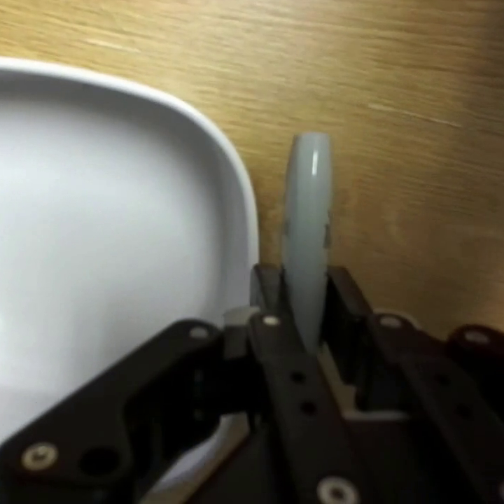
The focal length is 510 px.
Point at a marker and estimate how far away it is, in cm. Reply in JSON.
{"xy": [308, 200], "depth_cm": 15.0}
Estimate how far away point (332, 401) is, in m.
0.092
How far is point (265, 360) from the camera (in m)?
0.104
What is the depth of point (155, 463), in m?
0.106
